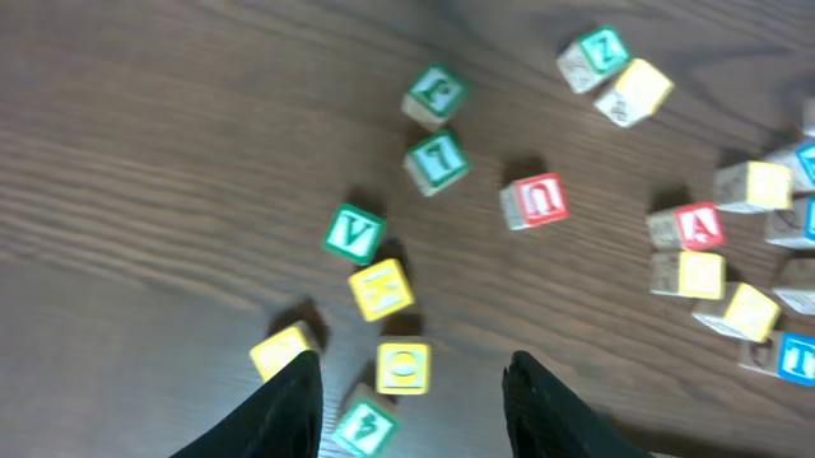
The axial distance from the jaws to the blue-bordered cube located at (437, 93) is 21 cm.
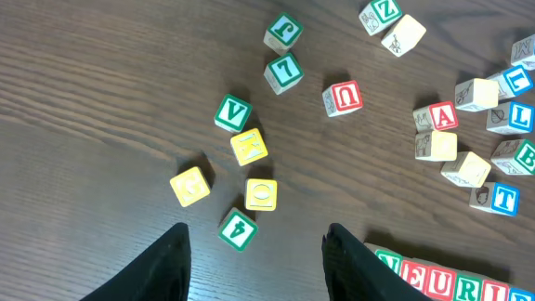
The axial distance from the jaws to the blue-bordered cube located at (529, 54) is 29 cm.
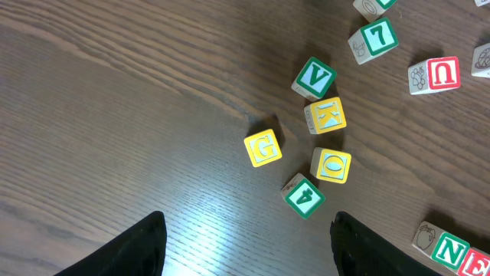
The axial distance from the jaws to the red-faced cube located at (434, 77) is 17 cm.
